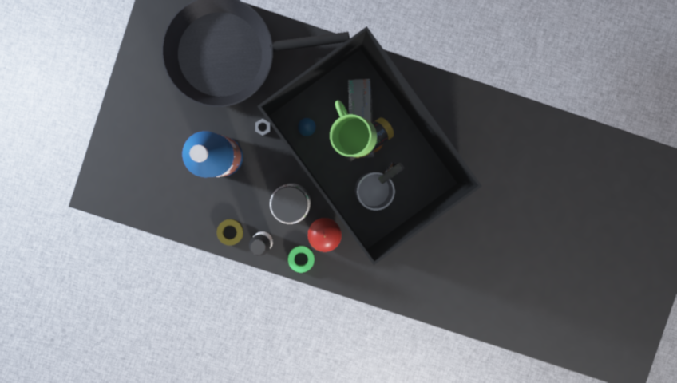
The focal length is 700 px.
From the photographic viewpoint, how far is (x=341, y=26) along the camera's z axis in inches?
97.70

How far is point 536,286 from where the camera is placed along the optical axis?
1.581 metres

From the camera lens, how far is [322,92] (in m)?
1.554

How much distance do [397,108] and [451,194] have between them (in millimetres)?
235

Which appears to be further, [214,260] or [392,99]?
[214,260]

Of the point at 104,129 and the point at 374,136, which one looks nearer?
the point at 374,136

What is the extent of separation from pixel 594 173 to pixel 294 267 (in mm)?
709

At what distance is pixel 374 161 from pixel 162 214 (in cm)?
48.7

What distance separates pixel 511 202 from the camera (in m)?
1.574

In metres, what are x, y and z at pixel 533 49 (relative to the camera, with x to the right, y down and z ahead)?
(0.699, -0.507, 2.498)

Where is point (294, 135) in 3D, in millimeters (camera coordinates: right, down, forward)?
(-97, -126, 1556)

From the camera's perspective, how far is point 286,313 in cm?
251.1

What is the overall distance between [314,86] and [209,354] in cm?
132.6

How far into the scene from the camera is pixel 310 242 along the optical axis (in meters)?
1.520

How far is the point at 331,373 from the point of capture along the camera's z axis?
2.521m

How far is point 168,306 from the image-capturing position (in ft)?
8.207

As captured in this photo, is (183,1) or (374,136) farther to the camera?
(183,1)
